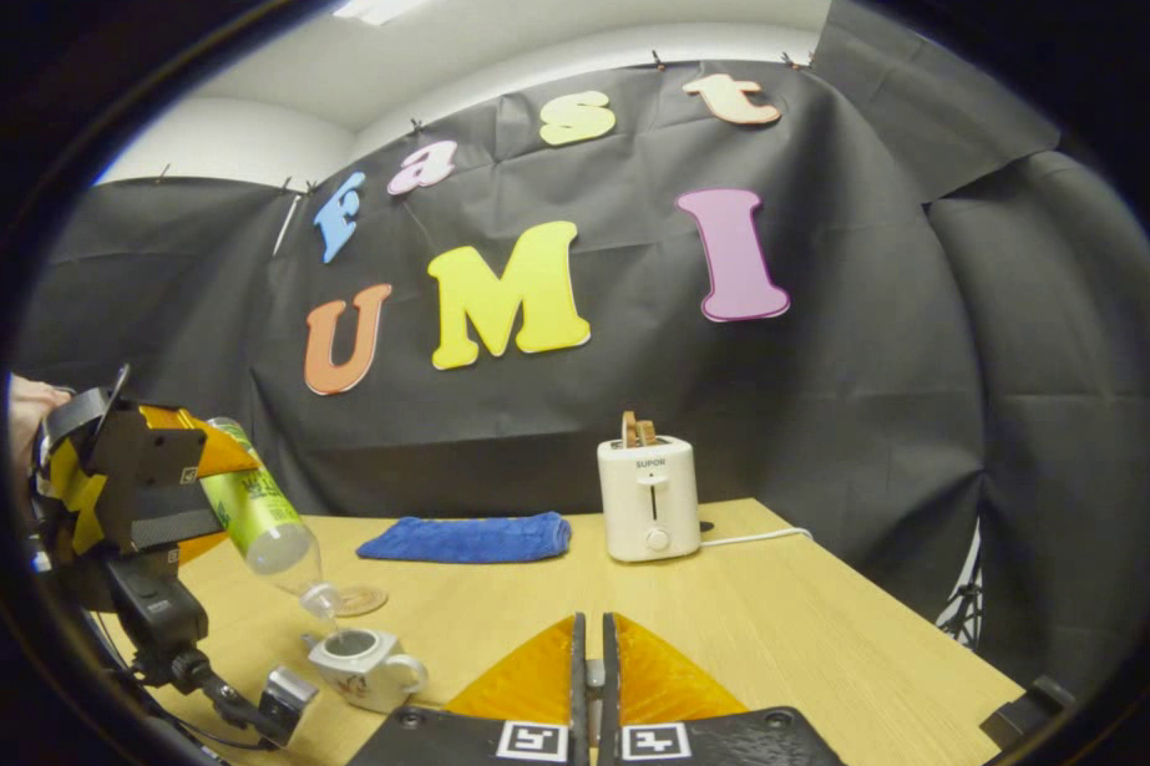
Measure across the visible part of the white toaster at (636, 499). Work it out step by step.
Real size ≈ 12.3 cm
Opposite edges: (603, 503), (697, 493)
Size in pixels = √((697 − 603)² + (503 − 493)²) = 95 px
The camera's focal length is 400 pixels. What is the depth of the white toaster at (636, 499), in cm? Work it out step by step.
Depth = focal length × real size / size in pixels = 400 × 12.3 / 95 = 51.8 cm
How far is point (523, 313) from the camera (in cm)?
75.7
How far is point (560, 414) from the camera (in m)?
0.74
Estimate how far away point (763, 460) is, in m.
0.70
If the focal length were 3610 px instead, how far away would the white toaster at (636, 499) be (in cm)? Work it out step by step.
Depth = focal length × real size / size in pixels = 3610 × 12.3 / 95 = 467.4 cm
